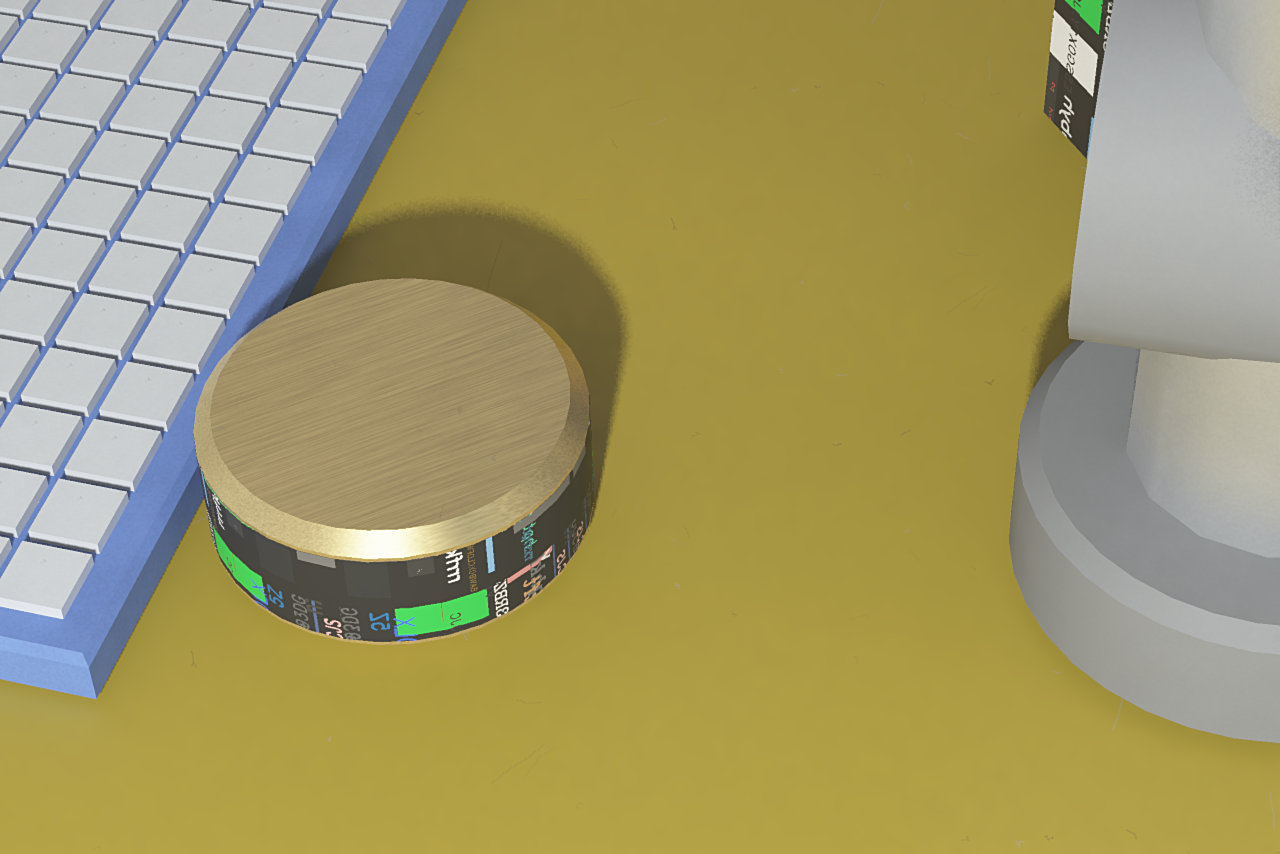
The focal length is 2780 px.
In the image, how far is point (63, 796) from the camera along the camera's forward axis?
565 millimetres

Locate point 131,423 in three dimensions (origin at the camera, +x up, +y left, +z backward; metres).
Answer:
(0.001, 0.113, -0.620)

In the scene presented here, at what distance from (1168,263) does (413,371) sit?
6.96 inches

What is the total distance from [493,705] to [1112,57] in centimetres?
18.9

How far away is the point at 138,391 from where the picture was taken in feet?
2.046

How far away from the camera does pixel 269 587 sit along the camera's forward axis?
1.922ft

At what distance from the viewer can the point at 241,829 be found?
55.8 centimetres

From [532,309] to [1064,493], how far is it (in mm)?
153

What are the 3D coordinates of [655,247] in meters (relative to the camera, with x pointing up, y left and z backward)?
(0.044, -0.004, -0.680)

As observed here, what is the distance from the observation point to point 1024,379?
2.115ft

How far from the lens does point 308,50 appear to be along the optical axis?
71.6 cm

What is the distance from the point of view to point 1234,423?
0.537 meters

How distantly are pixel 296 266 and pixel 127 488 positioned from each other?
7.9 centimetres

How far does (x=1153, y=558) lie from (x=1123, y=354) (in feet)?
0.195

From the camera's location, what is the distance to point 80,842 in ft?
1.826

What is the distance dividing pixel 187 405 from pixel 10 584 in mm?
64

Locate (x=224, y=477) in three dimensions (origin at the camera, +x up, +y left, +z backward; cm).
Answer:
(-1.1, 8.7, -58.1)

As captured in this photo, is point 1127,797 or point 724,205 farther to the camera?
point 724,205

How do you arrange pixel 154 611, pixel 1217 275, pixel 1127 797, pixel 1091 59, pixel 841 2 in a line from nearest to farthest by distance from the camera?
1. pixel 1217 275
2. pixel 1127 797
3. pixel 154 611
4. pixel 1091 59
5. pixel 841 2

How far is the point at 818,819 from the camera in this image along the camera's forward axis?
0.557 metres

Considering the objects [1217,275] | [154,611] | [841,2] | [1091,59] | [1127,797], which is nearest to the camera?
[1217,275]
